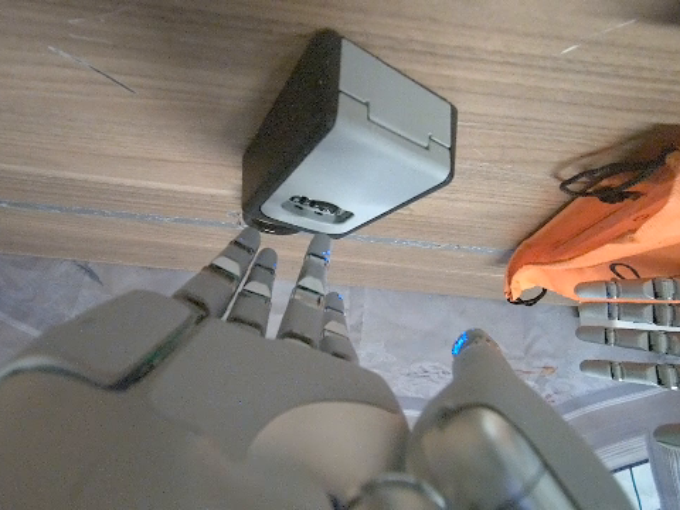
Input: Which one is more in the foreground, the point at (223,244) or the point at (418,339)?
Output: the point at (223,244)
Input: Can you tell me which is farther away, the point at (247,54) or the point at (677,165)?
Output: the point at (677,165)
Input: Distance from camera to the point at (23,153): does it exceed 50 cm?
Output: no
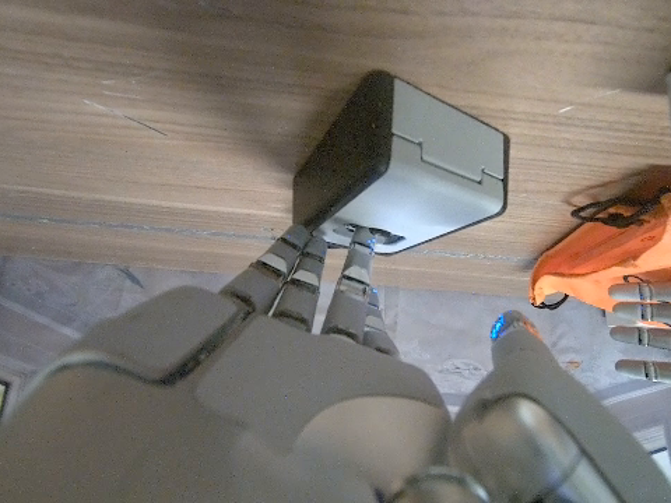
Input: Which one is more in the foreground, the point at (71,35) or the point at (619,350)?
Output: the point at (71,35)
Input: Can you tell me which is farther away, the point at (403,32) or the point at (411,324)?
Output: the point at (411,324)
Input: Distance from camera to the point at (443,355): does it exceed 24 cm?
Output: yes
